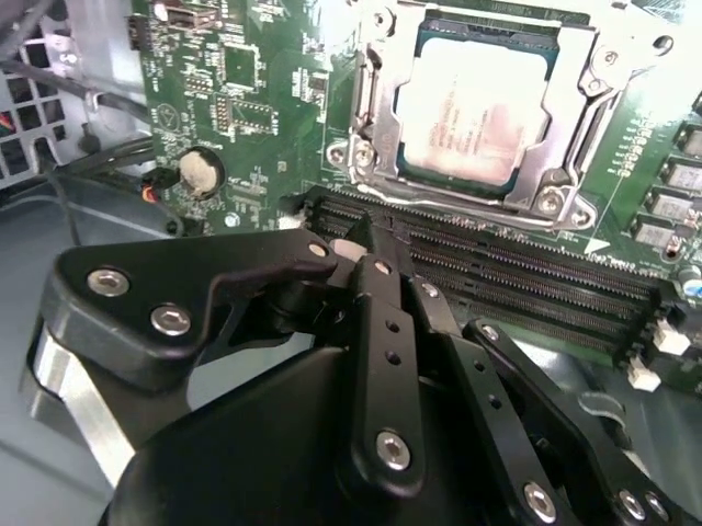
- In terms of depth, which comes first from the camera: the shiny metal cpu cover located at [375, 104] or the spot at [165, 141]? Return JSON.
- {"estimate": "shiny metal cpu cover located at [375, 104]"}
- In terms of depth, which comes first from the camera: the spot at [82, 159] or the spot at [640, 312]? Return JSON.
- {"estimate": "spot at [640, 312]"}
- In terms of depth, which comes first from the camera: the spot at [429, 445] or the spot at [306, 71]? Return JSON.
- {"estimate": "spot at [429, 445]"}
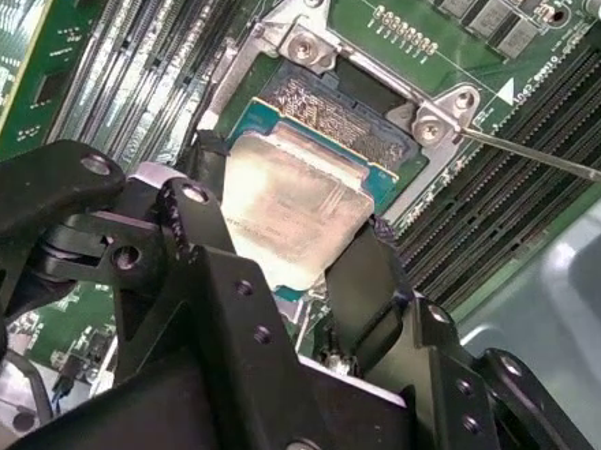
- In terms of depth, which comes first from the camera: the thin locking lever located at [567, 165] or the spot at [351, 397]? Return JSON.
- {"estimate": "spot at [351, 397]"}
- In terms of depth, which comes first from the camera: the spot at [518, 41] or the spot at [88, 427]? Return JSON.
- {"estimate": "spot at [88, 427]"}
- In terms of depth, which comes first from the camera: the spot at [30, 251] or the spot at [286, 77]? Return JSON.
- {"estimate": "spot at [30, 251]"}
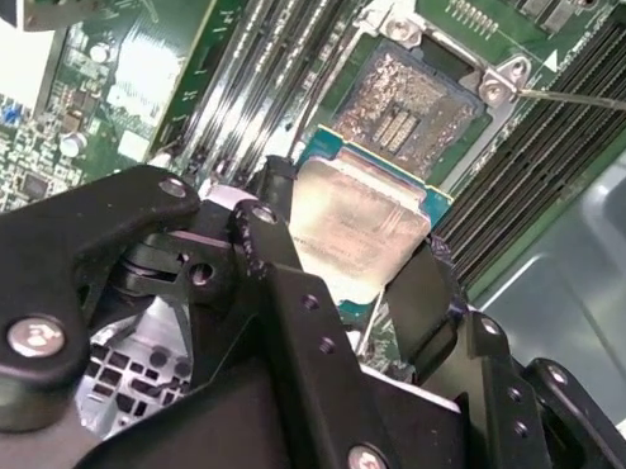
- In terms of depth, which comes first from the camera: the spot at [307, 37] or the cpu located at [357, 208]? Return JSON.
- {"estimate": "cpu located at [357, 208]"}
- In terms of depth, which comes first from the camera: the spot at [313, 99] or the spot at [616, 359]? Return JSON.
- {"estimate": "spot at [616, 359]"}
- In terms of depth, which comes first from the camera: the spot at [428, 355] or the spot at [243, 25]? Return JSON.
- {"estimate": "spot at [428, 355]"}
